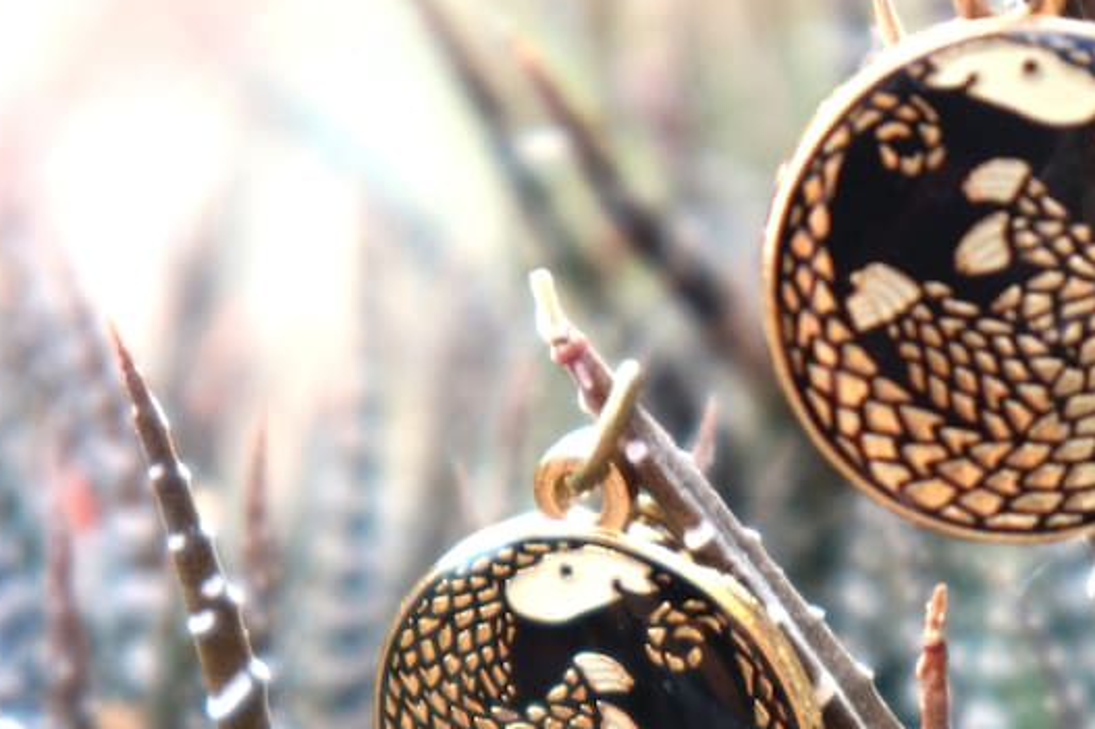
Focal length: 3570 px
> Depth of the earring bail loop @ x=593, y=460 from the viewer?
134 millimeters
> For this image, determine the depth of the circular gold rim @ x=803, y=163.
131 millimeters
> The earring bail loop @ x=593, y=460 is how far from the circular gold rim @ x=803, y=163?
13 millimeters
